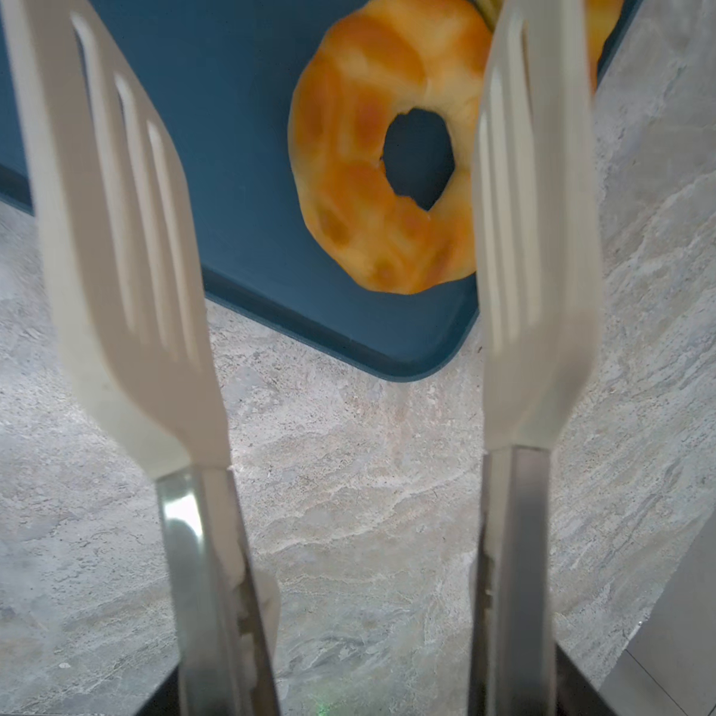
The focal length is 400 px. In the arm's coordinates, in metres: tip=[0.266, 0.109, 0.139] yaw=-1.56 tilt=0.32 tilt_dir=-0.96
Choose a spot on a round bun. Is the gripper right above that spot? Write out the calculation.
Round bun: at (401, 58)
Spot straight below the gripper: (297, 416)
Error right in the image ~ 0.044 m
Error up in the image ~ 0.145 m
Image right, in the arm's axes = (cos(yaw), sin(yaw)) = (cos(-1.56), sin(-1.56)) = (0.011, -1.000)
Image up, in the arm's axes = (-sin(yaw), cos(yaw)) = (1.000, 0.011)
Move = error right * image right + error up * image up = 0.044 * (0.011, -1.000) + 0.145 * (1.000, 0.011) = (0.145, -0.042) m
Target = tip + move = (0.266, 0.109) + (0.145, -0.042) = (0.411, 0.067) m
Length of the move = sqrt(0.145**2 + (-0.042)**2) = 0.151 m
Lined up (within 0.02 m)? 0.151 >= 0.02, so no
